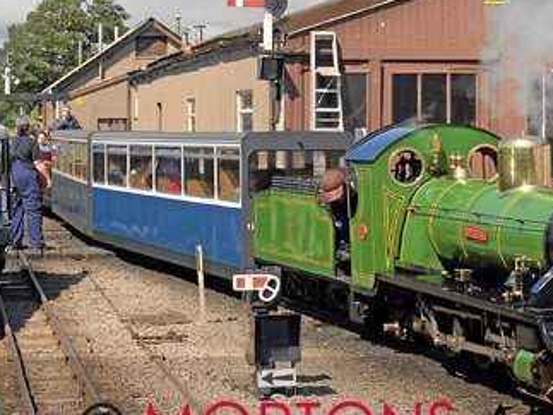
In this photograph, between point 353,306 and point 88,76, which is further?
point 88,76

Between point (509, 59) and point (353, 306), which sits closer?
point (353, 306)

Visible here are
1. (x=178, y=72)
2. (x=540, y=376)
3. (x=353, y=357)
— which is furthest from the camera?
(x=178, y=72)

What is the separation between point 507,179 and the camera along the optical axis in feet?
33.2

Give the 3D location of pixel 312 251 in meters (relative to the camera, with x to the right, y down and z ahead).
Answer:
(0.40, 0.48, 13.63)

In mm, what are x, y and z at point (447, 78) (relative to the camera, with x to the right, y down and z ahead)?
(3194, -2412, 22841)

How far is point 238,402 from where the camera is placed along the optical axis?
995cm

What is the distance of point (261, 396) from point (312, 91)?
12609mm

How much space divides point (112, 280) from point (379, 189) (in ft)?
24.9

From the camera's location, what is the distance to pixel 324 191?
12953 mm

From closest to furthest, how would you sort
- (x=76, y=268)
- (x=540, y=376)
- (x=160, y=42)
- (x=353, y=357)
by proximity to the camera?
(x=540, y=376)
(x=353, y=357)
(x=76, y=268)
(x=160, y=42)

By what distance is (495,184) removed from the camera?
10442 millimetres

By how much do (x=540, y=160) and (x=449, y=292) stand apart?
1316mm

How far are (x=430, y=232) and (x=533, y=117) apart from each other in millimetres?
12397

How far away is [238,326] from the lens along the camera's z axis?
13980 millimetres

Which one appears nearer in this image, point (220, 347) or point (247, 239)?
point (220, 347)

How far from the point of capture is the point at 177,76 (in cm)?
3077

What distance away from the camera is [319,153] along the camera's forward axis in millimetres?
16028

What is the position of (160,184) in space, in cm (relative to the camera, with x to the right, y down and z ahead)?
(-178, -36, 1879)

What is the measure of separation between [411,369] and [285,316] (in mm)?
2030

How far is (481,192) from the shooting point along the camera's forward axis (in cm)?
1043

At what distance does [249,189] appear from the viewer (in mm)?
15630

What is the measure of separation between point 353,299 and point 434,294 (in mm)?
2179
